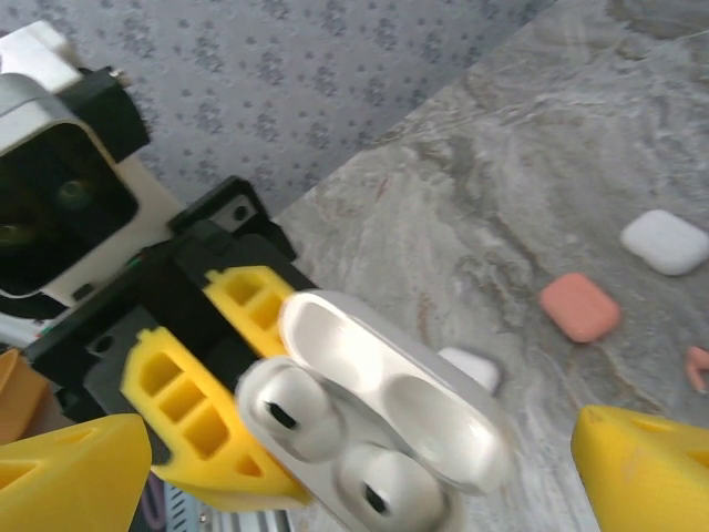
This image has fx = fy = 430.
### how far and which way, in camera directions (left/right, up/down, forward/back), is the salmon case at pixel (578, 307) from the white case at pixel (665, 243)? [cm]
6.7 cm left, 5.2 cm down, 0.6 cm forward

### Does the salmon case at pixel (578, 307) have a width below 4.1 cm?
No

